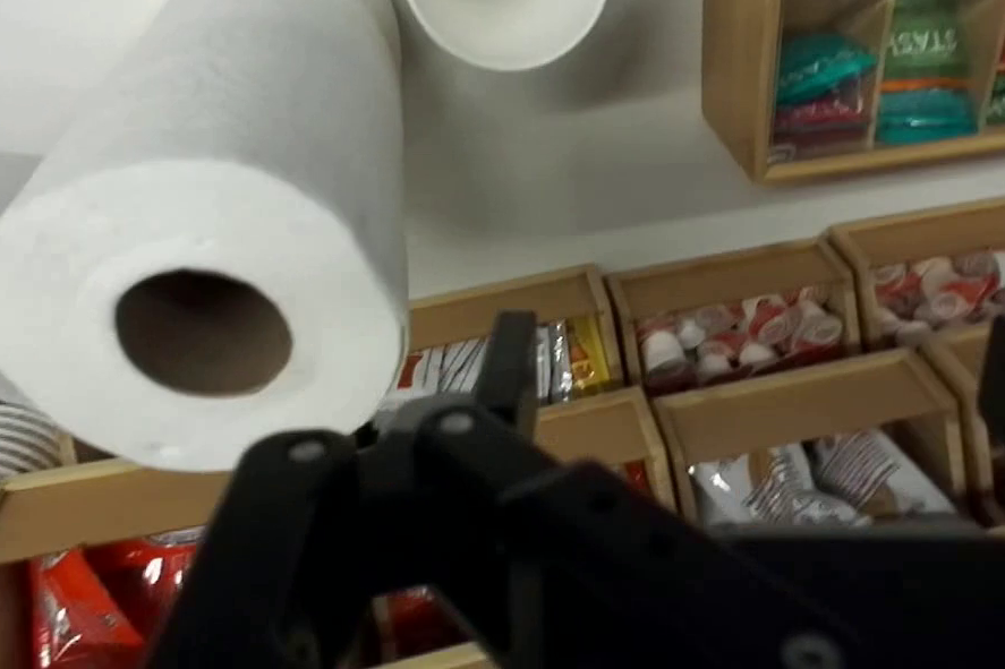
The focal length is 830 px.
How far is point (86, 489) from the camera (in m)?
0.409
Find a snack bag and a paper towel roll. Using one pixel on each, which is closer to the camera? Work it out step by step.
Snack bag: pixel (83, 634), depth ~ 38.9 cm
Paper towel roll: pixel (229, 252), depth ~ 20.6 cm
Compare the depths: 20.6 < 38.9
Closer to the camera: paper towel roll
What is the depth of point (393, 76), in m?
0.350
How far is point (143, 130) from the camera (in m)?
0.205
